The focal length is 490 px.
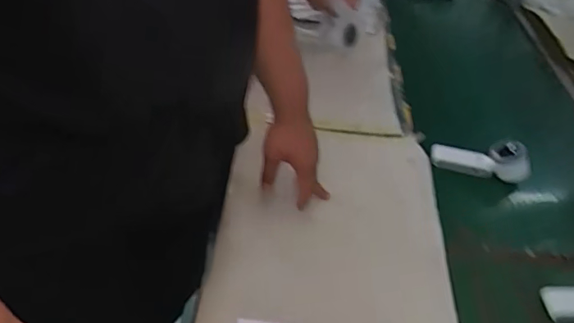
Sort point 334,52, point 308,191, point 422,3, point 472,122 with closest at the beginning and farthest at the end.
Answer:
1. point 308,191
2. point 334,52
3. point 472,122
4. point 422,3

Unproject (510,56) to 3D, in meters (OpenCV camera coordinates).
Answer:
(0.642, -0.303, 1.403)

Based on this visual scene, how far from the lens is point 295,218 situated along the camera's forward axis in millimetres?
796

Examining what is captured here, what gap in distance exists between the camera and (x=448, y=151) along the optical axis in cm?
92.3

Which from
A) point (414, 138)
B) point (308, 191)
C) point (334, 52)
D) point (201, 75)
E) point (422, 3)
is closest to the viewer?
point (201, 75)

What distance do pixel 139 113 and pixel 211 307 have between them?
1.057 feet

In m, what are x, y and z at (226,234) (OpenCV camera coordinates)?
(-0.090, 0.108, 0.730)

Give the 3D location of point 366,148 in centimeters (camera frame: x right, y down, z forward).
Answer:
(14.6, -2.4, 90.3)

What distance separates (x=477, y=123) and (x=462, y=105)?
0.083 m

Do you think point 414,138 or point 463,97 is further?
point 463,97

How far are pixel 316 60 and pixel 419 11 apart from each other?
54.1 cm

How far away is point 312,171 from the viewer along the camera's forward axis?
0.737 m

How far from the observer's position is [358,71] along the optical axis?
1168 millimetres

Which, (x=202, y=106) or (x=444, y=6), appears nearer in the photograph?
(x=202, y=106)

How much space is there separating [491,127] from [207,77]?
1010mm

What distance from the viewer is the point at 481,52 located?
57.32 inches

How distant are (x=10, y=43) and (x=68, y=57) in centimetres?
4.2

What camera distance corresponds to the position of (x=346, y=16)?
3.676ft

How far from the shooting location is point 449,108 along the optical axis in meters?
1.349

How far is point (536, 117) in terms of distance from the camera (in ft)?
3.984

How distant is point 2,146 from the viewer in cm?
41.5

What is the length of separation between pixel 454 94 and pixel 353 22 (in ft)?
1.384

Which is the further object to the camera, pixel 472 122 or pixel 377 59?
pixel 472 122
